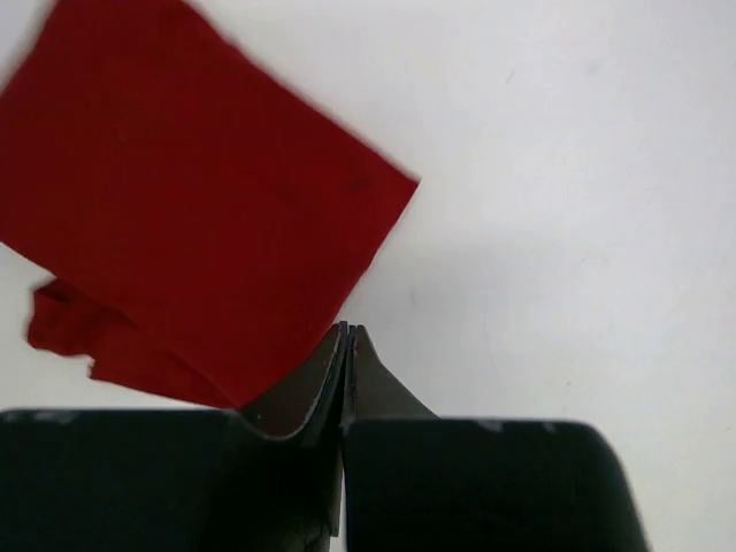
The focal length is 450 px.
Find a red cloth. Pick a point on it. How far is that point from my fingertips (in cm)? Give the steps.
Where the fingertips would meet: pixel (348, 332), depth ≈ 14.9 cm
Red cloth: pixel (208, 219), depth ≈ 32.1 cm
Ahead = object depth − fingertip depth = 32.1 − 14.9 = 17.2 cm
Right of the fingertips ≈ -10.7 cm
Down from the fingertips ≈ -6.0 cm
Total distance = √(ahead² + right² + down²) = √(17.2² + (-10.7)² + (-6.0)²) = 21.1 cm
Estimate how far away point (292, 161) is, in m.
0.335
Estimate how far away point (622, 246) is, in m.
0.407
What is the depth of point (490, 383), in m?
0.375
